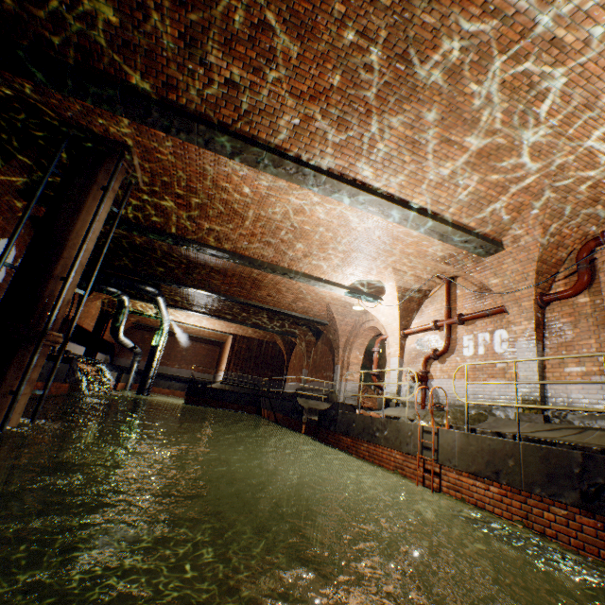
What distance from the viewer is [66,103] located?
5652 millimetres

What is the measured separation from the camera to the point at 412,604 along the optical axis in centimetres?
570

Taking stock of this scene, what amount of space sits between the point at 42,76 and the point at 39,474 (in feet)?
46.1

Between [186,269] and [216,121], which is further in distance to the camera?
[186,269]

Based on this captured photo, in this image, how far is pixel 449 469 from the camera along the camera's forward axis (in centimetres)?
590

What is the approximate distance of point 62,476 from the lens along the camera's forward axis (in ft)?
43.5

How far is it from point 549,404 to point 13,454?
1532cm

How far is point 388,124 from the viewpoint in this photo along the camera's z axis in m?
5.16

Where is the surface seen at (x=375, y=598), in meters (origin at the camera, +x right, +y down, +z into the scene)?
(1.65, 6.68, 6.82)

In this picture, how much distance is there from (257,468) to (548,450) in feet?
55.4

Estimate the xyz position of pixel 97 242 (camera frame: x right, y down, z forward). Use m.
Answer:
(-8.17, -2.40, 12.08)

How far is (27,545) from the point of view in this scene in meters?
8.57

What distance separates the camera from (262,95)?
4945mm

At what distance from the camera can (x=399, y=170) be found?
5910mm

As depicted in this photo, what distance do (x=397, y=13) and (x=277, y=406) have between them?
1671cm

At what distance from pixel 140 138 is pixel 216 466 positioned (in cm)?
1904

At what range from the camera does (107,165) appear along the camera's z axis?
6.70m

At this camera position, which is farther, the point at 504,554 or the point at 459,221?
the point at 459,221

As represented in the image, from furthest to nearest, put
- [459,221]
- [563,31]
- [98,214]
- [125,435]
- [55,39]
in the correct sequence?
[125,435] → [459,221] → [98,214] → [55,39] → [563,31]

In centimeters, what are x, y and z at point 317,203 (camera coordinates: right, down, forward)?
(35, -239, 732)

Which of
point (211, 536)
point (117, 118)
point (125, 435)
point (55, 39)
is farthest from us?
point (125, 435)

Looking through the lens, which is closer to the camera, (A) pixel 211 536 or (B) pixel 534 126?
(B) pixel 534 126

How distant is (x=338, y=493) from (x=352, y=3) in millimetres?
11073
